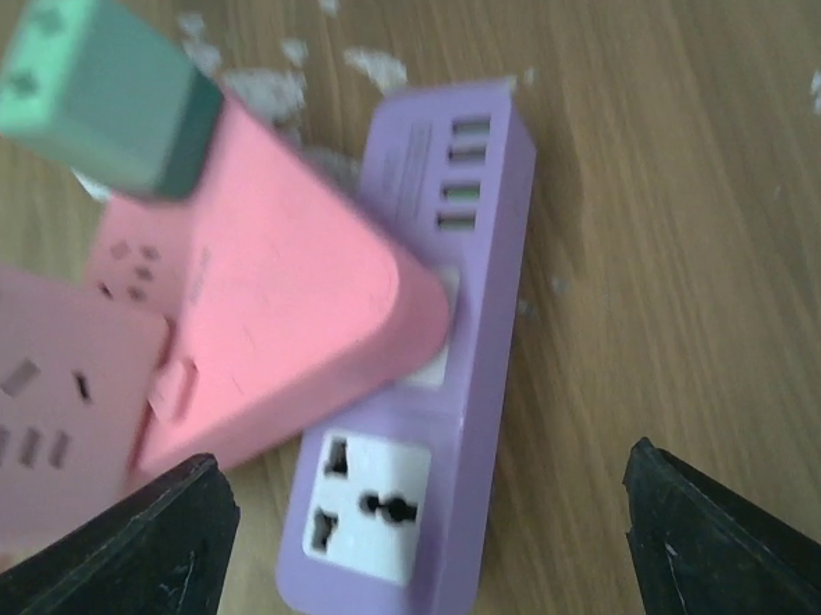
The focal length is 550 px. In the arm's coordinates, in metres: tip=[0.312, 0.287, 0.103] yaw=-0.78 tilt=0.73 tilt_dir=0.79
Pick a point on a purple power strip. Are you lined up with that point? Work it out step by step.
Purple power strip: pixel (387, 515)
Spot straight below the gripper: (431, 472)
Gap right in the picture ≈ -0.011 m
Gap up in the picture ≈ -0.011 m
Picture right, in the arm's axes = (cos(yaw), sin(yaw)) = (cos(-0.78), sin(-0.78)) = (0.711, -0.703)
Picture up, in the arm's axes = (-sin(yaw), cos(yaw)) = (0.703, 0.711)
Move = gap right × picture right + gap up × picture up = -0.011 × (0.711, -0.703) + (-0.011) × (0.703, 0.711) = (-0.016, 0.000) m
New position = tip + move = (0.312, 0.287) + (-0.016, 0.000) = (0.296, 0.287) m
Length of the move = √((-0.016)² + 0.000²) = 0.016 m
Lined up (within 0.02 m)? 0.016 < 0.02, so yes
